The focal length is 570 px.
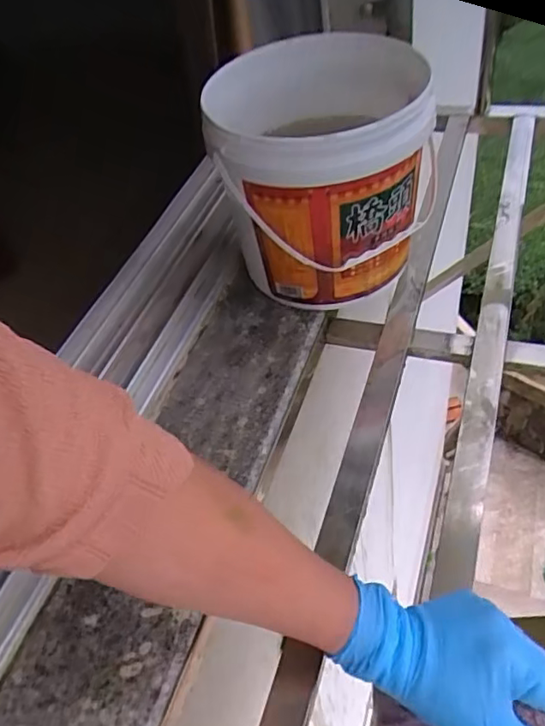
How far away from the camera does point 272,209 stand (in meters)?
0.516

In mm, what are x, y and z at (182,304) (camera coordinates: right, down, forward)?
(-95, -62, 611)

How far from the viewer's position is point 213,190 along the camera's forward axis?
68.4 centimetres

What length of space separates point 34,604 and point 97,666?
0.071 metres

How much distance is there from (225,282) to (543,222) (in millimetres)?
557

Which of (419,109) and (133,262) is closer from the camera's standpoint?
(419,109)

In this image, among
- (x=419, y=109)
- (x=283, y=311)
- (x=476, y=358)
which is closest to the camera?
(x=419, y=109)

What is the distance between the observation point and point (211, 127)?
477 millimetres

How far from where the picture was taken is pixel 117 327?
59.1cm

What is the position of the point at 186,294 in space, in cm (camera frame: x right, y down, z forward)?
(-9.3, -7.4, 61.7)

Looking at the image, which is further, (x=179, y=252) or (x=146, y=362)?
(x=179, y=252)

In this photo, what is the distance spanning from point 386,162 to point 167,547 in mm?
361

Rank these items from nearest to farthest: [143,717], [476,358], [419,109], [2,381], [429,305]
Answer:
[2,381]
[143,717]
[419,109]
[476,358]
[429,305]

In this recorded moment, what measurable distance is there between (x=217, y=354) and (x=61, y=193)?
210 millimetres

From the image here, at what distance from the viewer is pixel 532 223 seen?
35.69 inches

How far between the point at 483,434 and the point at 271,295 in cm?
26.1

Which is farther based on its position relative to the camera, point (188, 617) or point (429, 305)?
point (429, 305)

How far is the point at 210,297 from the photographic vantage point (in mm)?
632

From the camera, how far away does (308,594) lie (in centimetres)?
33.2

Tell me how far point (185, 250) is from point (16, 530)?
0.448 m

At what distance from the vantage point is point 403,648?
34.9cm

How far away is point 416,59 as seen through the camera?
22.89 inches

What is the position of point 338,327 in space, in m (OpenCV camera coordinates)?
(0.073, -0.040, 0.640)
